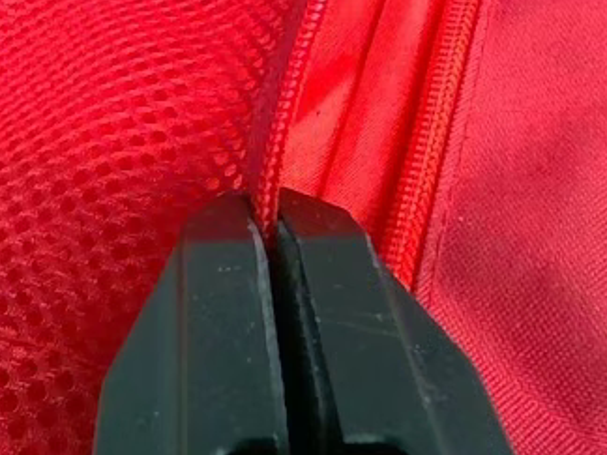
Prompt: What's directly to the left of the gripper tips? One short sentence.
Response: Red mesh with small holes is to the left of the gripper tips.

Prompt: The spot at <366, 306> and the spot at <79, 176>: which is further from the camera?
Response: The spot at <79, 176>

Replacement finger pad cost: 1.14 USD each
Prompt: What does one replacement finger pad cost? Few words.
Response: 1.14 USD

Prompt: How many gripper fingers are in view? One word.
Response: Two

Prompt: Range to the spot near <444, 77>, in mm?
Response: 120 mm

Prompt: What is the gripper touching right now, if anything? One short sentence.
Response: It is pinching the edge of some red fabric.

